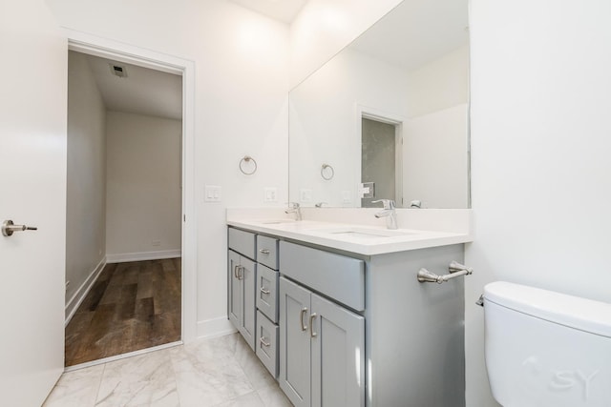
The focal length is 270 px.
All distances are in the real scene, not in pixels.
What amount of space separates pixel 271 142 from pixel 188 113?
0.63 m

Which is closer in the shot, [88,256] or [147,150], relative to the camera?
[88,256]

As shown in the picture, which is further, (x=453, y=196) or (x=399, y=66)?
(x=399, y=66)

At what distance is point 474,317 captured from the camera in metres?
1.04

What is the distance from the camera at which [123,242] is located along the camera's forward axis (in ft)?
13.8

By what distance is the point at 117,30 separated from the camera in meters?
1.63

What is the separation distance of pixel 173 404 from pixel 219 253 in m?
0.89

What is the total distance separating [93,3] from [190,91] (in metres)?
0.67

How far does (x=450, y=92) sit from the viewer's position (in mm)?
1158

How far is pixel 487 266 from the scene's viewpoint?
994 mm

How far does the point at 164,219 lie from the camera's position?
451 cm

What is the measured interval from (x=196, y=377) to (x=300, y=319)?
2.75 ft

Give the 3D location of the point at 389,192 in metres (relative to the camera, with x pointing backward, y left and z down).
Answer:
(-1.42, -0.45, -0.06)

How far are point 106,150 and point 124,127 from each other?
459 mm

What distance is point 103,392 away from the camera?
132 centimetres

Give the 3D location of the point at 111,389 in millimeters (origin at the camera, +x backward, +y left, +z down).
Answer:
(-1346, 981, 940)

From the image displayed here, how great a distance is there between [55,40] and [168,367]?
1.83 meters

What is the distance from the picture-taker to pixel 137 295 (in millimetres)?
2670

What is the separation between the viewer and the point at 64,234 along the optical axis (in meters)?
1.46

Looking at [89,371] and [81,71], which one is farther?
[81,71]

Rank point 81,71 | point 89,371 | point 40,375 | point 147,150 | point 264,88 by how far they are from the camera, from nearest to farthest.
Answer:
1. point 40,375
2. point 89,371
3. point 264,88
4. point 81,71
5. point 147,150

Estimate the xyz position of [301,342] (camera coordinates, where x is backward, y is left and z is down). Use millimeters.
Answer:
(-1062, 17, 555)

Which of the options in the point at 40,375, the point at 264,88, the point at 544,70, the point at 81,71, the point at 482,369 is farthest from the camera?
the point at 81,71
